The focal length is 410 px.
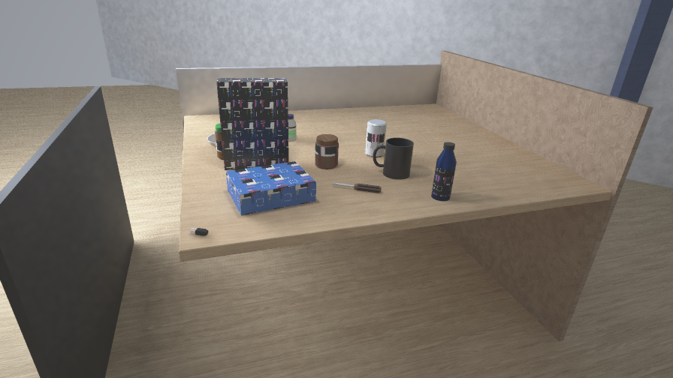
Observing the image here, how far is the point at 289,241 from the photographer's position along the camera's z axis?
3.195ft

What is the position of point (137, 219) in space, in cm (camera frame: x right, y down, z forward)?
(-106.3, 16.3, 218.8)

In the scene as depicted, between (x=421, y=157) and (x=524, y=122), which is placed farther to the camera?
(x=524, y=122)

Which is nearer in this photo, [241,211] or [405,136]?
[241,211]

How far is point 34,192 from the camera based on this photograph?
0.94 m

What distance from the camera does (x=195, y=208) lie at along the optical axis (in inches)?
41.97

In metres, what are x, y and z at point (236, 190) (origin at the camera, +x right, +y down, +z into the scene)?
(-0.258, 0.005, 1.050)

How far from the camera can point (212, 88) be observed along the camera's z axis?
70.21 inches

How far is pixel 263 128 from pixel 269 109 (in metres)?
0.06

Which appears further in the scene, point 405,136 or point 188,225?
point 405,136

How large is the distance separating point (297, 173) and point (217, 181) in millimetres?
257

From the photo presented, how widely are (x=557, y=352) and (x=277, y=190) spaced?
119.6 centimetres

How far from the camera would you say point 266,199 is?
41.54 inches

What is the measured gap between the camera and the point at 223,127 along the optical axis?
1231 millimetres

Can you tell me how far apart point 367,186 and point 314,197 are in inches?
6.58

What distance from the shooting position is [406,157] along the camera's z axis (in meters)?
1.25

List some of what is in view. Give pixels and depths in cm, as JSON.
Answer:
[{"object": "box", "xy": [270, 187], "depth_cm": 105.6}, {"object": "mug", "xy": [396, 158], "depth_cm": 124.9}, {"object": "jar", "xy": [327, 151], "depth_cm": 129.6}, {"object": "can", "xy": [375, 137], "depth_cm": 139.9}]

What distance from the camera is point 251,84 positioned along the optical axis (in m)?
1.19
